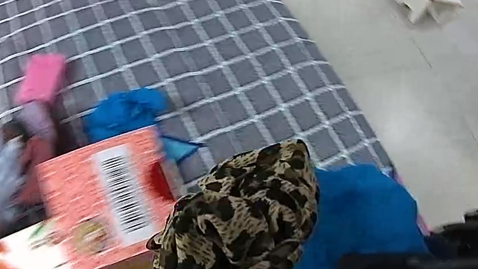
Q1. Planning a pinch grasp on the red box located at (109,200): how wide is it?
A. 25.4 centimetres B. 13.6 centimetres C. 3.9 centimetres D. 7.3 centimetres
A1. D.

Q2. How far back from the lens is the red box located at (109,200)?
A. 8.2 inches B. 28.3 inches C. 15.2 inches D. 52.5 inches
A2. A.

